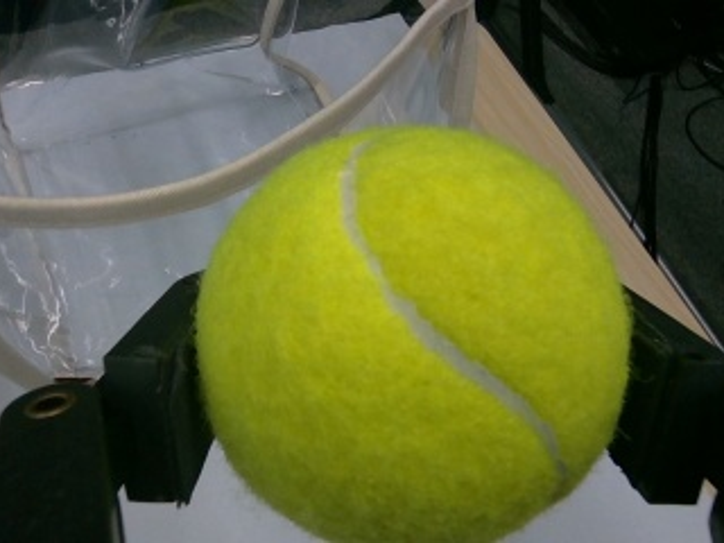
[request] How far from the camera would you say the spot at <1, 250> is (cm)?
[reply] 32.2cm
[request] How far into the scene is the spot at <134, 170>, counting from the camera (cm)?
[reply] 36.4cm
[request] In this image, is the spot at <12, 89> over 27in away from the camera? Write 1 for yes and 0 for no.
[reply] 0
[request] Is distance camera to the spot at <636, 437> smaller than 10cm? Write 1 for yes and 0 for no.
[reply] 1
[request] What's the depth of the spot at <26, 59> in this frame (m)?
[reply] 0.367m
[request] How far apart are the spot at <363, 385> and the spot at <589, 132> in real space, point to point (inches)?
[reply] 58.8in
